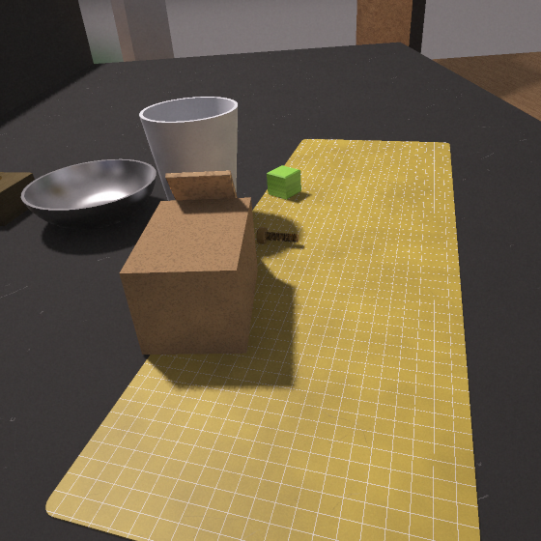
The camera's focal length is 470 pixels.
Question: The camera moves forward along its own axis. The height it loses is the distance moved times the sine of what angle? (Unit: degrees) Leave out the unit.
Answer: 33

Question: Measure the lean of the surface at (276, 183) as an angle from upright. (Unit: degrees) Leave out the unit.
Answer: 0

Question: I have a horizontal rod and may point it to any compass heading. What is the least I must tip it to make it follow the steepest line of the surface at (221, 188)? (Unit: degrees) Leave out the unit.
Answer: 59

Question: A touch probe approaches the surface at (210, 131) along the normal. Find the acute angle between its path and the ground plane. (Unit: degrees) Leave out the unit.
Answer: 7

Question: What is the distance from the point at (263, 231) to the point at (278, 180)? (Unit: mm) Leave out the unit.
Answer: 102

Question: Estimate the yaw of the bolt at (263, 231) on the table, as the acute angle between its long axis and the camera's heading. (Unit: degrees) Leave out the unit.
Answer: 73

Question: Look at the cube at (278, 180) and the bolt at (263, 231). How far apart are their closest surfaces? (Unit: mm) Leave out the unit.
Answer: 86

